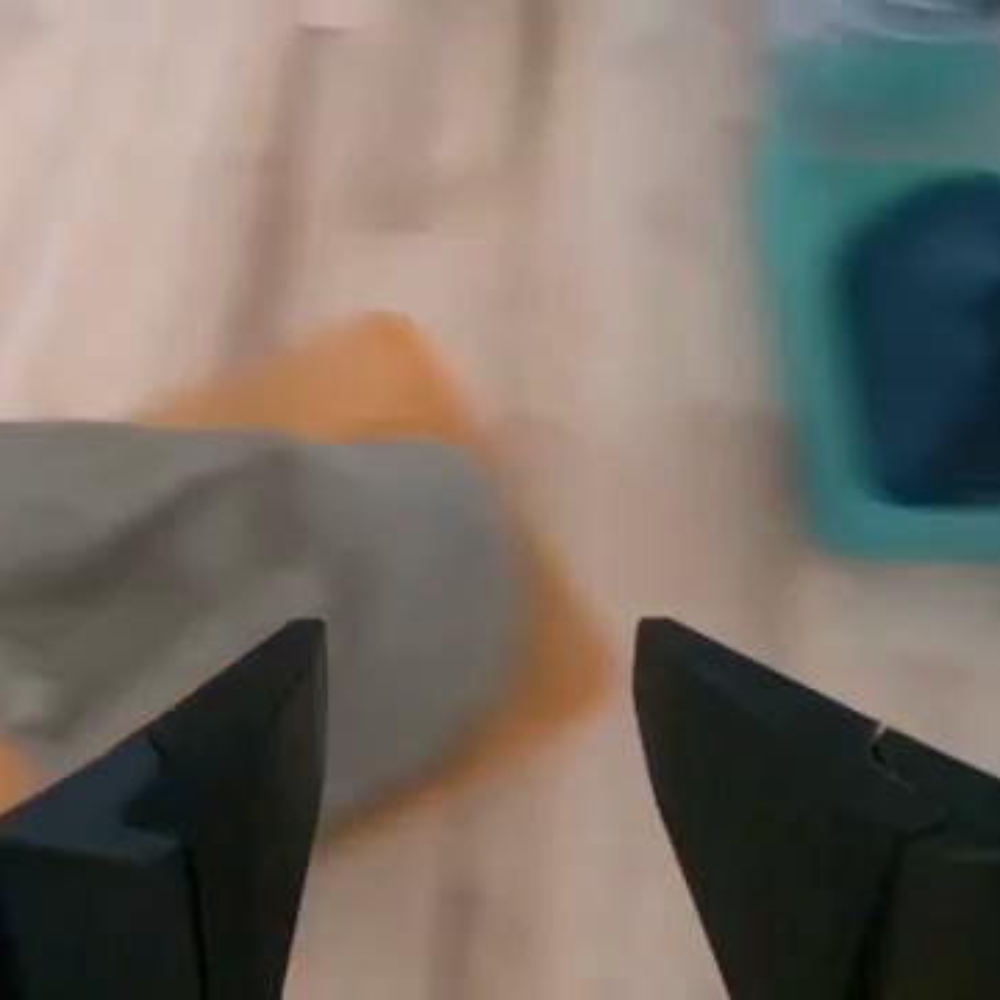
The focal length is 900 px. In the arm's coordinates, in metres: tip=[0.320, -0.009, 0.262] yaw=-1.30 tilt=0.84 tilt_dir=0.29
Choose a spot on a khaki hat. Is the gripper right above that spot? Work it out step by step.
Khaki hat: pixel (204, 601)
Where the gripper would land: (446, 889)
Gap right in the picture ≈ -0.077 m
Gap up in the picture ≈ 0.072 m
Picture right, in the arm's axes = (cos(yaw), sin(yaw)) = (cos(-1.30), sin(-1.30)) = (0.267, -0.964)
Picture up, in the arm's axes = (-sin(yaw), cos(yaw)) = (0.964, 0.267)
Move = gap right × picture right + gap up × picture up = -0.077 × (0.267, -0.964) + 0.072 × (0.964, 0.267) = (0.049, 0.093) m
New position = tip + move = (0.320, -0.009) + (0.049, 0.093) = (0.369, 0.084) m
Length of the move = √(0.049² + 0.093²) = 0.105 m
Lined up (within 0.02 m)? 0.105 ≥ 0.02, so no
